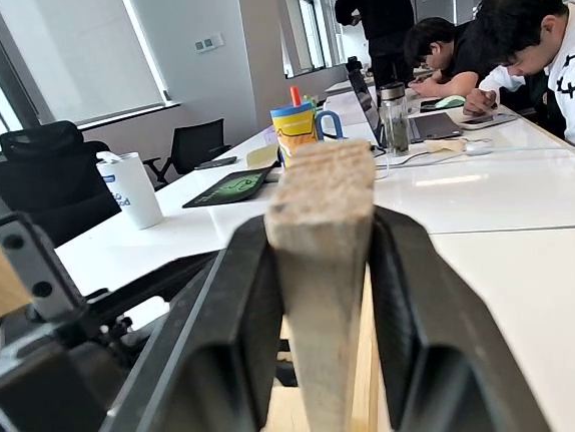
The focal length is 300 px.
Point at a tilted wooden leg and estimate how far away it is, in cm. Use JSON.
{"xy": [321, 243], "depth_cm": 7.2}
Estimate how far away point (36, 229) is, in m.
0.16
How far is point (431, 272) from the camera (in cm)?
6.3
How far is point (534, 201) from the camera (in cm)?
42.3
